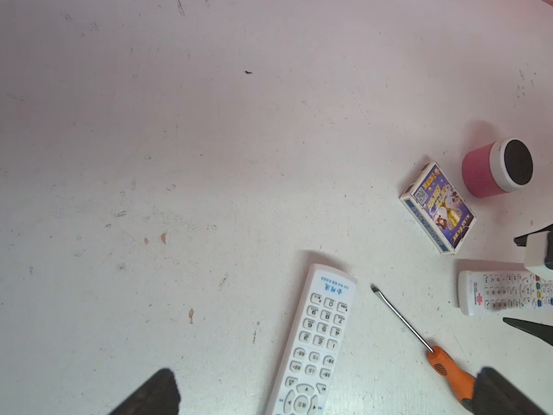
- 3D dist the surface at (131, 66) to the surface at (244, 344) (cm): 24.0
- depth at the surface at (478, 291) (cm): 32.6
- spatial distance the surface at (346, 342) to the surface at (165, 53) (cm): 30.2
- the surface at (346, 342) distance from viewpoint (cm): 29.7
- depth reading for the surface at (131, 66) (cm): 28.1
